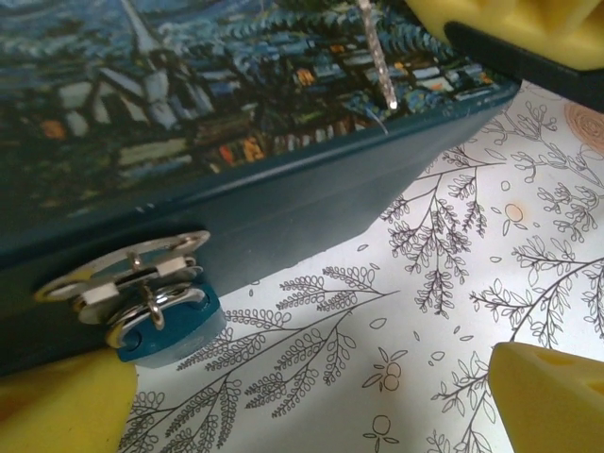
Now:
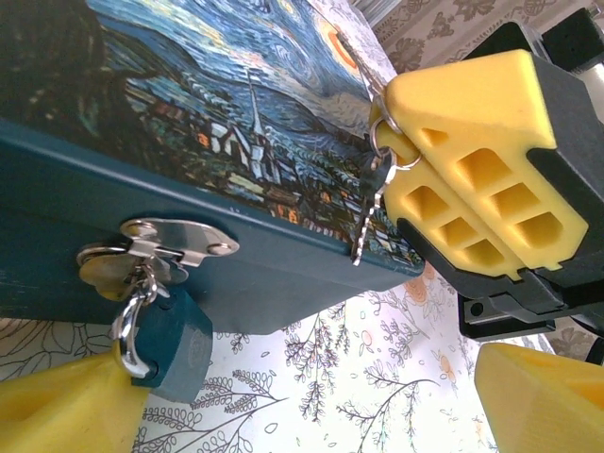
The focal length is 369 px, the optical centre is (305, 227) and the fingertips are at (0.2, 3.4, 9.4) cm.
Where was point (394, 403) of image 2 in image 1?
[568, 287]
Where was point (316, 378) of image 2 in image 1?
[437, 267]
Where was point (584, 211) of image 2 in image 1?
out of view
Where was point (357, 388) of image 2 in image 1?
[502, 273]
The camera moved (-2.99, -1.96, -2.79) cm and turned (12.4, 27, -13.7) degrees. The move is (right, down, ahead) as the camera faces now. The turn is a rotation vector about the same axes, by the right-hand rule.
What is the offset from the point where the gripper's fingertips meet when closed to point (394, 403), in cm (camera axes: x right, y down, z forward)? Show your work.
Match in image 1: (568, 287)
Lens distortion: small
Corrected for the turn = (568, 287) rotated by (-12.4, -27, 13.7) degrees = (343, 391)
Disparity in x = 343 - 394 = -51 px
Pixels from centre = 343 - 305 = 38 px
Depth = (focal length · move right - pixels from centre · move ahead) / disparity = (369 · (-2.99) - 38 · (-2.79)) / (-51) = (-1103.31 - (-106.02)) / (-51) = -997.29 / (-51) = 19.6 cm
Right of the camera = (x - centre x) · depth / focal length = (394 - 305) · 19.6 / 369 = 4.7 cm
Down from the camera = (y - centre y) · depth / focal length = (403 - 227) · 19.6 / 369 = 9.3 cm
From the fingertips = (right, down, depth) - fingertips = (4.7, 9.3, 19.6) - (0.2, 3.4, 9.4) = (4.5, 5.9, 10.2) cm
Would closing now pinch that exact spot? no
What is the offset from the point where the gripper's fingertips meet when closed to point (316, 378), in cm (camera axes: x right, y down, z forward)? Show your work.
Match in image 1: (437, 267)
Lens distortion: small
Corrected for the turn = (437, 267) rotated by (-12.4, -27, 13.7) degrees = (238, 358)
Disparity in x = 238 - 316 = -78 px
Pixels from centre = 238 - 305 = -67 px
Depth = (focal length · move right - pixels from centre · move ahead) / disparity = (369 · (-2.99) - (-67) · (-2.79)) / (-78) = (-1103.31 - 186.93) / (-78) = -1290.24 / (-78) = 16.5 cm
Right of the camera = (x - centre x) · depth / focal length = (316 - 305) · 16.5 / 369 = 0.5 cm
Down from the camera = (y - centre y) · depth / focal length = (378 - 227) · 16.5 / 369 = 6.8 cm
From the fingertips = (right, down, depth) - fingertips = (0.5, 6.8, 16.5) - (0.2, 3.4, 9.4) = (0.3, 3.4, 7.1) cm
Would closing now pinch that exact spot? no
